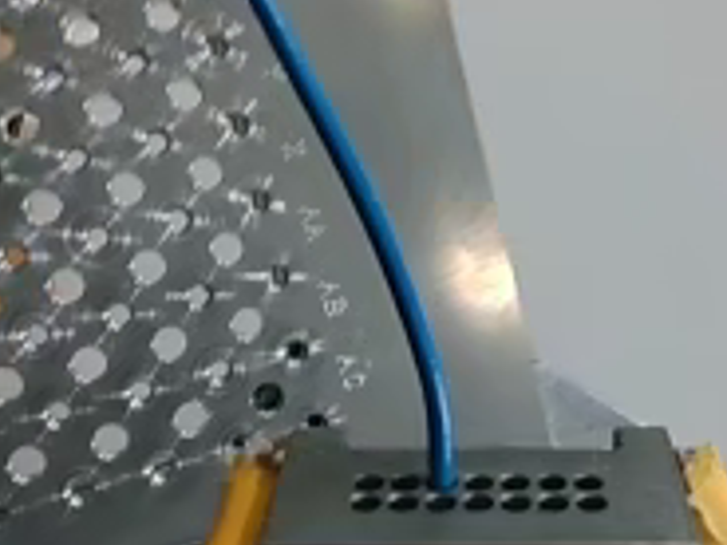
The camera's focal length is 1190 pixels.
Hey, which is nearer the camera, the spot at (61, 278) or the spot at (697, 290)?
Answer:
the spot at (61, 278)
Checking: how far is the spot at (547, 408) from my camera right now in centimetres?
Answer:
33.3 cm
From the camera, how far is the spot at (440, 187) in centimetres?
Answer:
31.5 cm
Compute the depth of the spot at (140, 396) in camera coordinates. I need it in centimetres.
Answer:
30.1 cm
Calculate the distance from the spot at (697, 290) to the spot at (630, 175). I need it in centimetres.
Answer:
4.2 cm
the depth at the spot at (1, 195) in centimetres?
Answer:
29.5 cm
Please estimate how far the spot at (547, 408) lies from the spot at (140, 396). I need it in centimetres.
Answer:
11.2 cm
